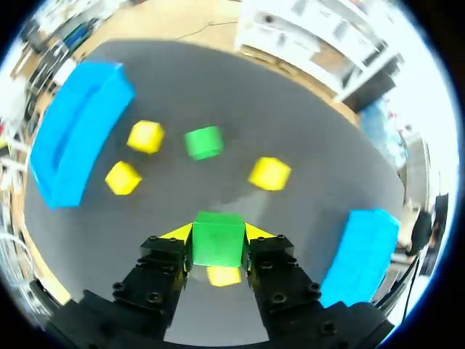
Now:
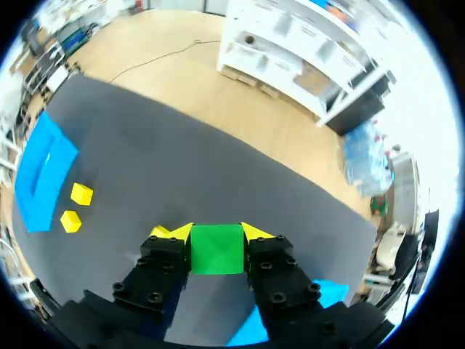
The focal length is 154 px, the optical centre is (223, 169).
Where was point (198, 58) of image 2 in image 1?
[214, 38]
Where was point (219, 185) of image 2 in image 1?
[307, 120]
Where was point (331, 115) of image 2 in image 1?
[347, 93]
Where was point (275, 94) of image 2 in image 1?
[294, 71]
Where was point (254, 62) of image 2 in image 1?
[273, 40]
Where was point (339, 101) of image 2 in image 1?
[354, 79]
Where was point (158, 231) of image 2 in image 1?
[271, 157]
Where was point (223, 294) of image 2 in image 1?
[319, 234]
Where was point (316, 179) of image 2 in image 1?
hidden
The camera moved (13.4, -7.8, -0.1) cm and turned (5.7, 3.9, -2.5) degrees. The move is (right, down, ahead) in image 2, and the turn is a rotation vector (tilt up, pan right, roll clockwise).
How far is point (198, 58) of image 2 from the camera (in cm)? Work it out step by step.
Match in image 1: (214, 38)
Lens distortion: too large to triangulate
Depth ~ 124.1 cm
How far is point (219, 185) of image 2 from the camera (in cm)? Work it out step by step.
Match in image 1: (307, 120)
Lens distortion: too large to triangulate
Depth ~ 23.8 cm
